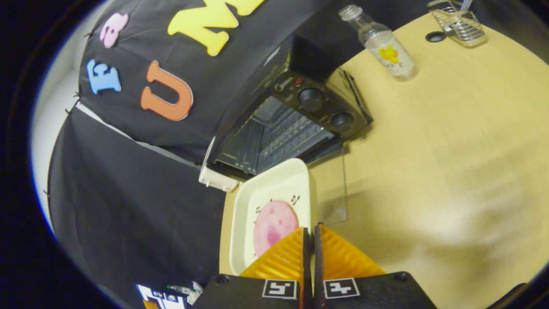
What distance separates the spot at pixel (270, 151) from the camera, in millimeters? 503 mm
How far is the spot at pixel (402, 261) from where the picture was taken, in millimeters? 164 mm
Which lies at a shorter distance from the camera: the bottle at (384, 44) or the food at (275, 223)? the food
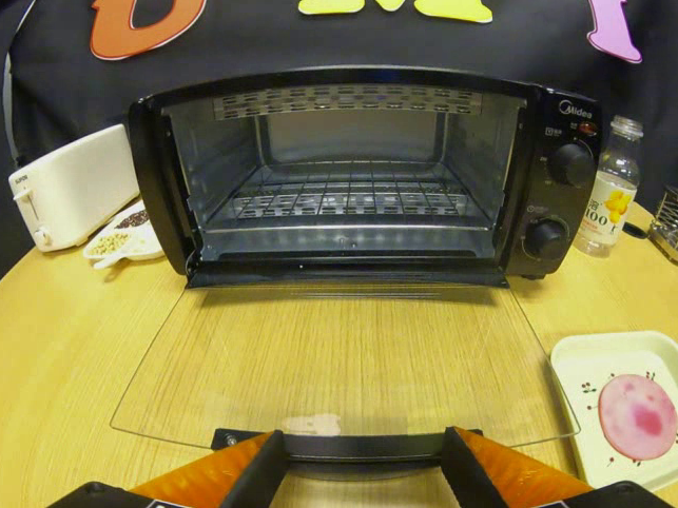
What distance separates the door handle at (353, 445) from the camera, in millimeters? 142 mm
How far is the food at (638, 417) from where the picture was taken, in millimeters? 134 mm
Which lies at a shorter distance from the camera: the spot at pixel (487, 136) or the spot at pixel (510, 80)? the spot at pixel (510, 80)
